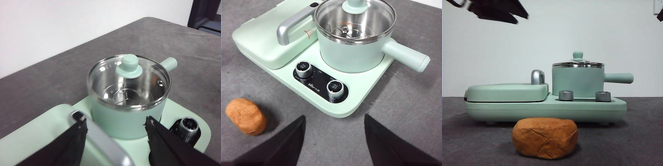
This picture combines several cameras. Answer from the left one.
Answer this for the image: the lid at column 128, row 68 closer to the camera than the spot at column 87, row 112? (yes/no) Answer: yes
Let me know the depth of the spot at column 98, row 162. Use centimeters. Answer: around 25.9 cm
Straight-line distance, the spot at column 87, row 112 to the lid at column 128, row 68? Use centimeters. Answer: around 13.5 cm
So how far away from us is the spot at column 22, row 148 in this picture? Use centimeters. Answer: around 28.1 cm
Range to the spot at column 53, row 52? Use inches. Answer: around 26.0 in
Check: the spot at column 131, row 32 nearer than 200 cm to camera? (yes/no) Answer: yes
